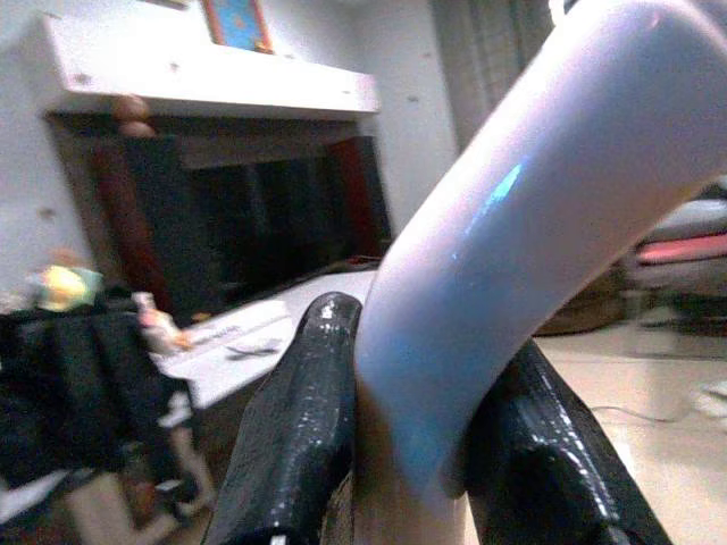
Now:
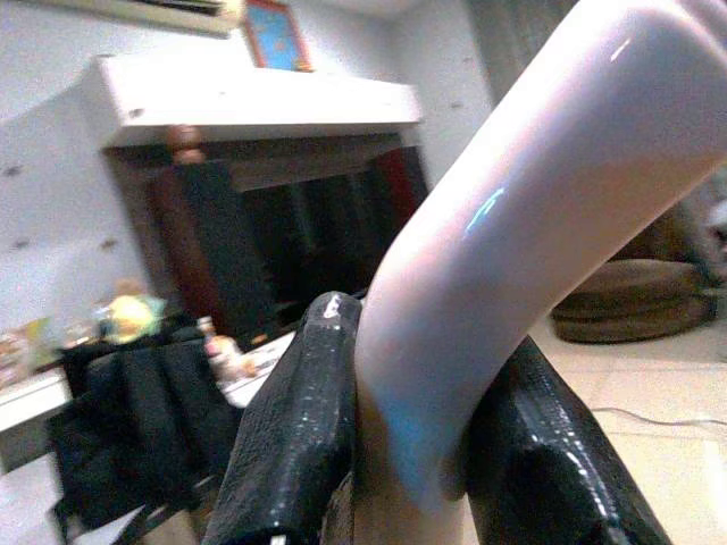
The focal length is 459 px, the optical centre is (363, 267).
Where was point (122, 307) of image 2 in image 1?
[57, 276]
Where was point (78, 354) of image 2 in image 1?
[7, 319]
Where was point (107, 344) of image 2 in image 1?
[39, 312]
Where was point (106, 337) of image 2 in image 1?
[38, 306]
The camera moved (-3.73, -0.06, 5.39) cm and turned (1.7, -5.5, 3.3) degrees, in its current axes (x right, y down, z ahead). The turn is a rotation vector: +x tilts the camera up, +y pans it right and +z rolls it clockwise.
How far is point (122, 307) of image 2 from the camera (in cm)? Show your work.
Same point in image 1: (57, 276)
Lens distortion: small
With the camera's turn undone = (57, 276) rotated by (-1.7, 5.5, -3.3) degrees = (118, 304)
Parallax in x = 118 - 122 = -4 px, too small to triangulate
Depth by eye ~ 78.8 cm
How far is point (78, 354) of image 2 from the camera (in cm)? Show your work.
Same point in image 1: (7, 319)
Lens distortion: small
With the camera's turn undone = (7, 319) rotated by (-1.7, 5.5, -3.3) degrees = (75, 347)
Parallax in y = 347 - 354 = -7 px, too small to triangulate
Depth by eye ~ 75.8 cm
